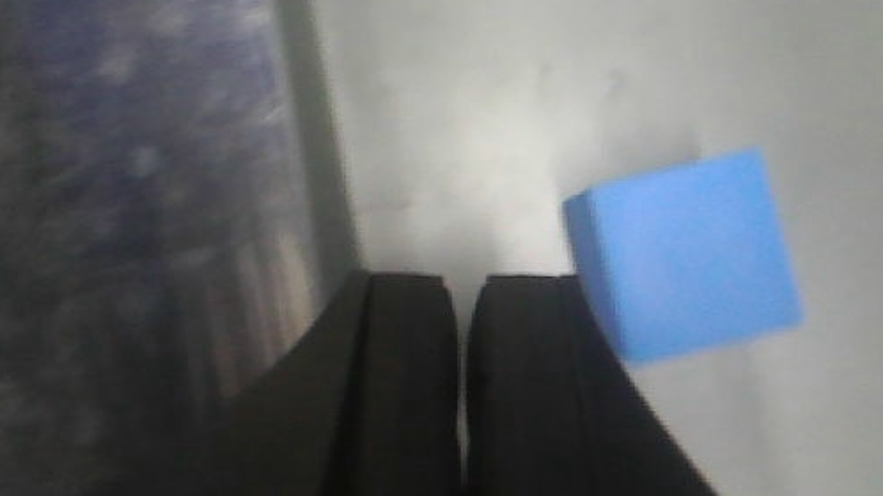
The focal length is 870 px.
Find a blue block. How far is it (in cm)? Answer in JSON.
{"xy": [683, 254], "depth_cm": 16.6}
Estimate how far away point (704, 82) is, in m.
0.214
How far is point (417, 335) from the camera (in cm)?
10.2
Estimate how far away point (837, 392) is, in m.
0.203
